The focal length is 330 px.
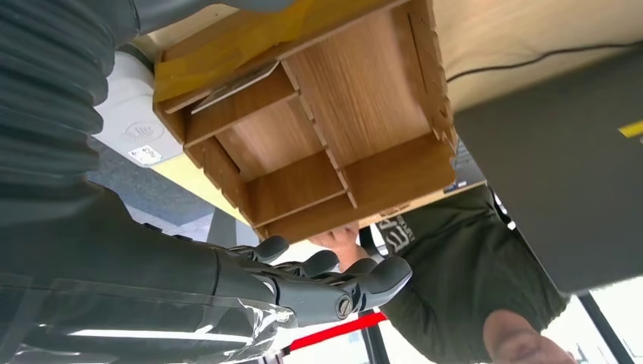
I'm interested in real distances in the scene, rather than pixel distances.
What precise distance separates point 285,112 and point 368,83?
0.256 feet

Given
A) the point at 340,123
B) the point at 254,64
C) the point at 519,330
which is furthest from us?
the point at 519,330

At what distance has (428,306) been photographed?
2.725ft

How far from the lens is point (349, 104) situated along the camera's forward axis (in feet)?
0.973

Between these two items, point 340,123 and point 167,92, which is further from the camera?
point 340,123

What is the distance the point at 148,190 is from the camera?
5.428 ft

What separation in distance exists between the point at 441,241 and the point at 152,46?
79.0 cm

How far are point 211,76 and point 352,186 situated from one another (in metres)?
0.164

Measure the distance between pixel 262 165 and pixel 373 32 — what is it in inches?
6.44

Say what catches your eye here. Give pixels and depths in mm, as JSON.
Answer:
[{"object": "tray", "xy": [356, 114], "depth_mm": 304}]

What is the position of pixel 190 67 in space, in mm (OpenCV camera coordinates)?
(-98, -90, 245)

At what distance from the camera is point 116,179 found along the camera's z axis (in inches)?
60.23

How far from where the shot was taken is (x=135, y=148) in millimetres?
309

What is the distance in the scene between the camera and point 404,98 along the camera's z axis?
30.0cm

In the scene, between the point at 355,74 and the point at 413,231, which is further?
the point at 413,231

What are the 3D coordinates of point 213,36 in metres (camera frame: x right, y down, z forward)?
(-0.084, -0.117, 0.254)

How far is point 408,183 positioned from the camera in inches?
12.12

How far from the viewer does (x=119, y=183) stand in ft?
5.123
